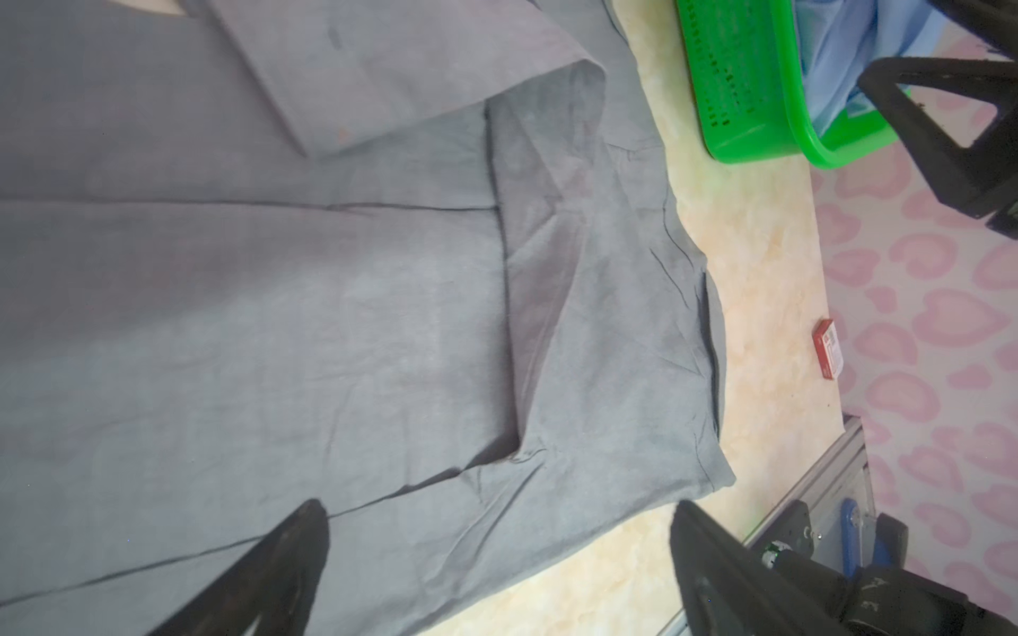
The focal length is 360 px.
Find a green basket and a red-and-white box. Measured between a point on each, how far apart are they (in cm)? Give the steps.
Green basket: pixel (740, 38), depth ~ 30.4 cm
Red-and-white box: pixel (825, 334), depth ~ 48.8 cm
Offset in the image plane ~ 34.5 cm
Depth offset = 48.8 - 30.4 = 18.4 cm
Straight-line distance = sqrt(offset in the image plane**2 + depth offset**2) = sqrt(34.5**2 + 18.4**2) = 39.1 cm
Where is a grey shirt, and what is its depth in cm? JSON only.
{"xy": [355, 281], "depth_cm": 21.1}
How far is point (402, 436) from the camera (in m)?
0.221
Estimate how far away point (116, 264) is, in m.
0.164
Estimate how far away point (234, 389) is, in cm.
18.2
